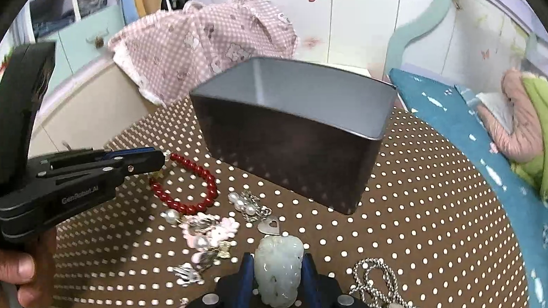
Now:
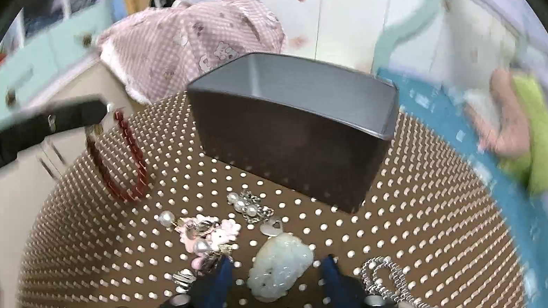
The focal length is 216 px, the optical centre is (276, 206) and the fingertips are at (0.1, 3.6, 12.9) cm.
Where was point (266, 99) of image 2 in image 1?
[265, 106]
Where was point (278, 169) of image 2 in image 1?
[277, 171]
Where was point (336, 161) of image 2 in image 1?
[331, 164]
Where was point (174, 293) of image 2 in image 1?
[175, 285]
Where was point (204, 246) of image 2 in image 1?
[204, 242]
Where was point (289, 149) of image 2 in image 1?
[288, 152]
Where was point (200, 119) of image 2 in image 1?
[204, 123]
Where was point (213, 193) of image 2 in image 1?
[216, 193]
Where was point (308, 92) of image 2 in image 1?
[311, 96]
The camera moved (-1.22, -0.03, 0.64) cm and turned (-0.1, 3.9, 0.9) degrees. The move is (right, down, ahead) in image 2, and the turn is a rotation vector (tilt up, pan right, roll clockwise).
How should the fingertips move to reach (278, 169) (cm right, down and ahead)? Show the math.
In image 1: (277, 171)
Lens distortion: small
Without the rotation = (277, 171) rotated by (0.1, -3.9, -0.9) degrees = (262, 171)
Disparity in x = 262 - 278 = -16 px
Pixels from centre = 262 - 276 = -14 px
Depth = (focal length * move right - pixels from centre * move ahead) / disparity = (216 * (-1.22) - (-14) * 0.64) / (-16) = (-263.52 - (-8.96)) / (-16) = -254.56 / (-16) = 15.9 cm
Right of the camera = (x - centre x) * depth / focal length = (278 - 276) * 15.9 / 216 = 0.1 cm
Down from the camera = (y - centre y) * depth / focal length = (169 - 206) * 15.9 / 216 = -2.7 cm
From the fingertips = (right, down, depth) - fingertips = (0.1, -2.7, 15.9) - (0.1, 3.6, 12.9) = (0.0, -6.3, 3.0) cm
If I closed now, would that point be between the fingertips? no
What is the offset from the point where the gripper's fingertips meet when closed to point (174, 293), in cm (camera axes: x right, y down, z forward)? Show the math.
In image 1: (175, 285)
Lens distortion: large, but it has little effect on this depth
Without the rotation = (175, 285) rotated by (0.1, -3.9, -0.9) degrees = (158, 289)
Disparity in x = 158 - 174 = -16 px
Pixels from centre = 158 - 276 = -118 px
Depth = (focal length * move right - pixels from centre * move ahead) / disparity = (216 * (-1.22) - (-118) * 0.64) / (-16) = (-263.52 - (-75.52)) / (-16) = -188 / (-16) = 11.8 cm
Right of the camera ~ -6.5 cm
Down from the camera ~ 5.6 cm
From the fingertips = (right, down, depth) - fingertips = (-6.5, 5.6, 11.8) - (0.1, 3.6, 12.9) = (-6.6, 2.0, -1.1) cm
If I closed now, would that point be between the fingertips? no
